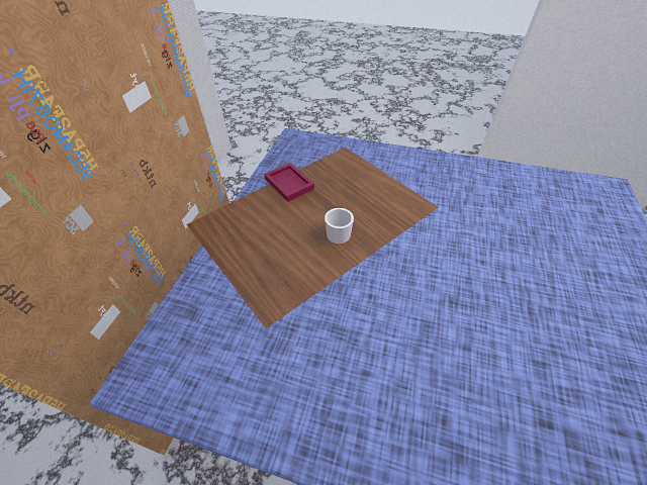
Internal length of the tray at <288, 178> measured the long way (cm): 8.1
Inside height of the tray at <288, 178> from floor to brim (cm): 0.8
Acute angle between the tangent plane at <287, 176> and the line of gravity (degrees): 89
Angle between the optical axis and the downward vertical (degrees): 41
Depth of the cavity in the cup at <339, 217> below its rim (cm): 3.9
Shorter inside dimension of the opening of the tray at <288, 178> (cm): 5.5
